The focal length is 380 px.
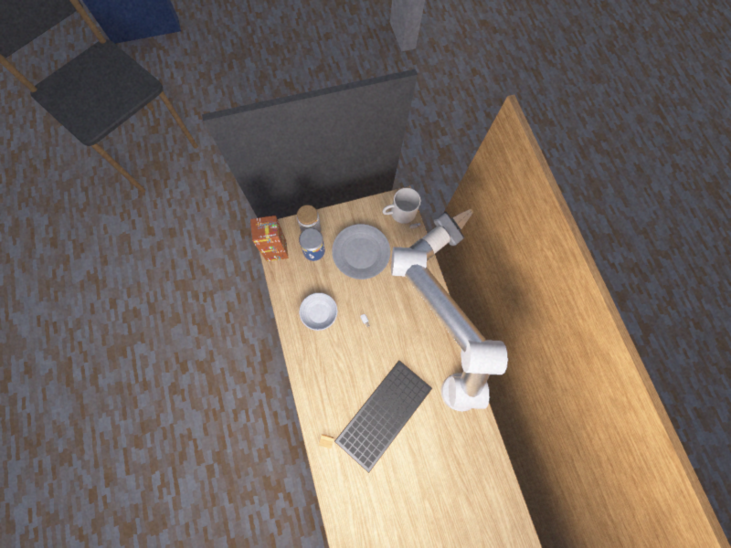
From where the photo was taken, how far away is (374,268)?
4.082 feet

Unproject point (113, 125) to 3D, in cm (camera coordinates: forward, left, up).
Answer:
(168.2, 111.3, 65.7)

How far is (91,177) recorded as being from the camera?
210.3cm

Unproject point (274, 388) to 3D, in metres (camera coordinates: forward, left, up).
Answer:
(1.836, 0.439, -0.554)

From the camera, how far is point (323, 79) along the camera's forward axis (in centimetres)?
234.8

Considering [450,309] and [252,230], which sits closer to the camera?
[450,309]

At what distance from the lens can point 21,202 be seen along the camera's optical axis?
6.714 ft

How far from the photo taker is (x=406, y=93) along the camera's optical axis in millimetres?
1097

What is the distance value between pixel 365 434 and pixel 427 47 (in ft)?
7.828

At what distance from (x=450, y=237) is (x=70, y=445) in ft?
6.326

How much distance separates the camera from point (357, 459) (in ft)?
3.552

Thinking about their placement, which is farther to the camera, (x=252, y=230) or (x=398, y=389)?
(x=398, y=389)

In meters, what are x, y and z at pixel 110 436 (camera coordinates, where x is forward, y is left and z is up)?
(1.750, 1.175, -0.746)

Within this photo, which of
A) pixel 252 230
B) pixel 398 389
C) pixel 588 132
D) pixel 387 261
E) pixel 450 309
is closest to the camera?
pixel 450 309

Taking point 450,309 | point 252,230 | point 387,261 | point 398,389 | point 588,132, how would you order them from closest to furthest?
1. point 450,309
2. point 252,230
3. point 398,389
4. point 387,261
5. point 588,132

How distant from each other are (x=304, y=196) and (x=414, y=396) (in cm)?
85.0

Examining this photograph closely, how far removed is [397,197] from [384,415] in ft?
2.285

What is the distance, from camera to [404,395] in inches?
44.63

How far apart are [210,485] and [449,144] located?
2.161m

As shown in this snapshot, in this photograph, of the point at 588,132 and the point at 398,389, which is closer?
the point at 398,389

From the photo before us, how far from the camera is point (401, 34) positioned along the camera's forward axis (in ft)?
7.700

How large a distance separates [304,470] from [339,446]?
31.30 inches

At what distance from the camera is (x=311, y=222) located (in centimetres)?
115.9
